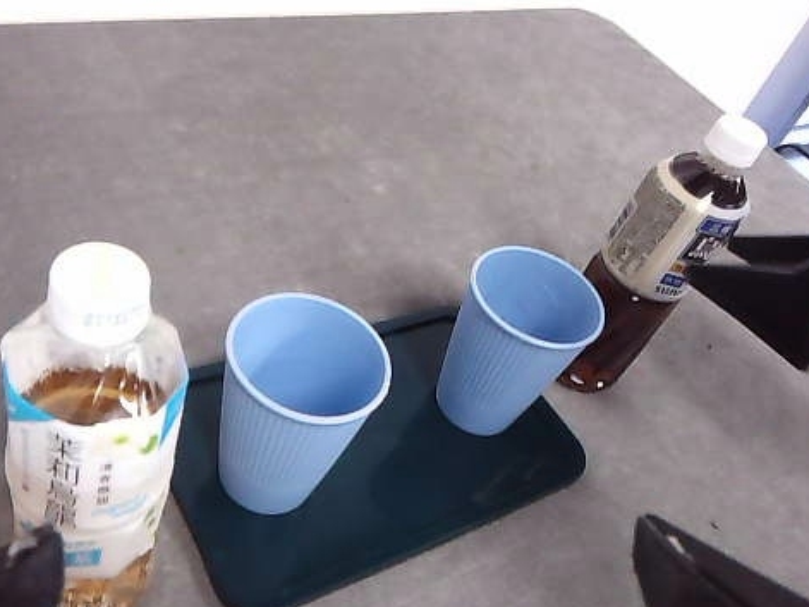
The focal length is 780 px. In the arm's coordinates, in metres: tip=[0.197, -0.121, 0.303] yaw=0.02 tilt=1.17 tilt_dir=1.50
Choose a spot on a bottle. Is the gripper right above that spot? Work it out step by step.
Bottle: at (95, 375)
Going straight down, the gripper lands: below the picture
Gap right in the picture ≈ -0.067 m
Gap up in the picture ≈ 0.113 m
Picture right, in the arm's axes = (cos(yaw), sin(yaw)) = (cos(0.02), sin(0.02)) = (1.000, 0.020)
Picture up, in the arm's axes = (-sin(yaw), cos(yaw)) = (-0.020, 1.000)
Move = gap right × picture right + gap up × picture up = -0.067 × (1.000, 0.020) + 0.113 × (-0.020, 1.000) = (-0.069, 0.112) m
New position = tip + move = (0.197, -0.121) + (-0.069, 0.112) = (0.128, -0.009) m
Distance to move = √((-0.069)² + 0.112²) = 0.132 m
Lined up (within 0.02 m)? 0.132 ≥ 0.02, so no
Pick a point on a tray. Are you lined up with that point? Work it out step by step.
Tray: at (416, 482)
Going straight down, the gripper lands: below the picture
Gap right in the picture ≈ 0.103 m
Gap up in the picture ≈ 0.229 m
Picture right, in the arm's axes = (cos(yaw), sin(yaw)) = (cos(0.02), sin(0.02)) = (1.000, 0.020)
Picture up, in the arm's axes = (-sin(yaw), cos(yaw)) = (-0.020, 1.000)
Move = gap right × picture right + gap up × picture up = 0.103 × (1.000, 0.020) + 0.229 × (-0.020, 1.000) = (0.098, 0.231) m
New position = tip + move = (0.197, -0.121) + (0.098, 0.231) = (0.295, 0.110) m
Distance to move = √(0.098² + 0.231²) = 0.251 m
Lined up (within 0.02 m)? 0.251 ≥ 0.02, so no
